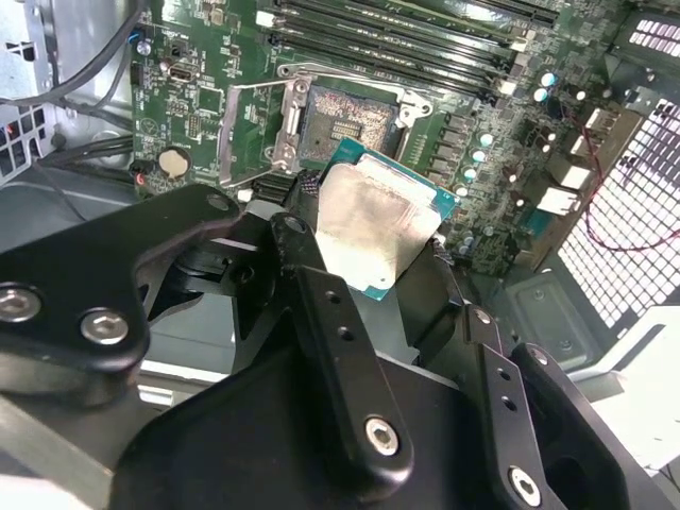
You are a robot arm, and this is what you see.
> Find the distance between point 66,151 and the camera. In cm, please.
The distance from the camera to point 66,151 is 30.3 centimetres.
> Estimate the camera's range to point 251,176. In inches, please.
The distance between the lens and point 251,176 is 11.8 inches.
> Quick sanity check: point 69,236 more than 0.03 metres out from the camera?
Yes
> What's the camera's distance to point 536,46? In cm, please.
The distance between the lens and point 536,46 is 25.3 centimetres.
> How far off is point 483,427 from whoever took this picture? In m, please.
The depth of point 483,427 is 0.076 metres.
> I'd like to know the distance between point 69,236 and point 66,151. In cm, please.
The real-world distance between point 69,236 and point 66,151 is approximately 28.6 centimetres.
